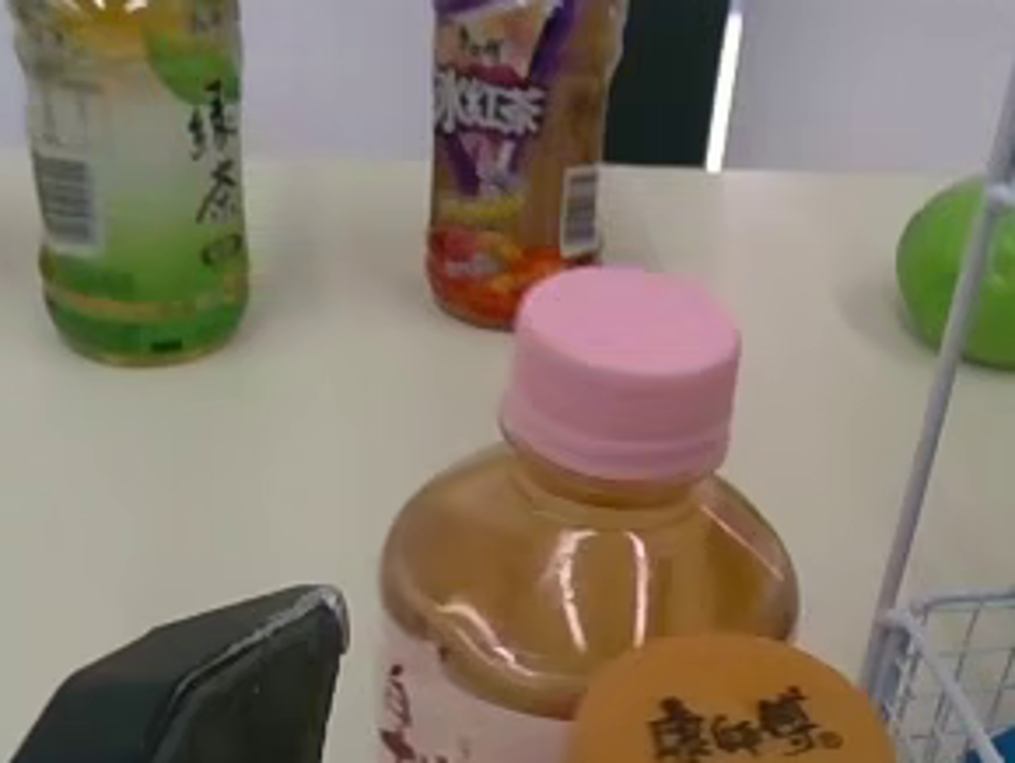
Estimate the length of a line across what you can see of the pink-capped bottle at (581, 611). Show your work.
Real size ≈ 5.8 cm
Edges: (382, 608), (795, 615)
Size in the image = sqrt((795 - 382)^2 + (615 - 608)^2) = 413 px
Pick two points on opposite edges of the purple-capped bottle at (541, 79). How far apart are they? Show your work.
Real size ≈ 5.7 cm
Edges: (433, 76), (611, 81)
Size in the image = sqrt((611 - 433)^2 + (81 - 76)^2) = 178 px
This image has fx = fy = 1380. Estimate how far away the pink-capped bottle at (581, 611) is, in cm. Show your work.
Distance from the camera = focal length * real size / size in the image = 1380 * 5.8 / 413 = 19.4 cm
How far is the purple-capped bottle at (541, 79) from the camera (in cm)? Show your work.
Distance from the camera = focal length * real size / size in the image = 1380 * 5.7 / 178 = 44.2 cm
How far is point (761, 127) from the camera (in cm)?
77.8
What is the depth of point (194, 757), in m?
0.07
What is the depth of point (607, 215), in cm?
57.1
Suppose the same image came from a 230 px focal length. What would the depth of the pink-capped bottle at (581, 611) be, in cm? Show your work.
Distance from the camera = focal length * real size / size in the image = 230 * 5.8 / 413 = 3.2 cm
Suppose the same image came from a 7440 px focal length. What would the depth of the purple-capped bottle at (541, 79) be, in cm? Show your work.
Distance from the camera = focal length * real size / size in the image = 7440 * 5.7 / 178 = 238.2 cm
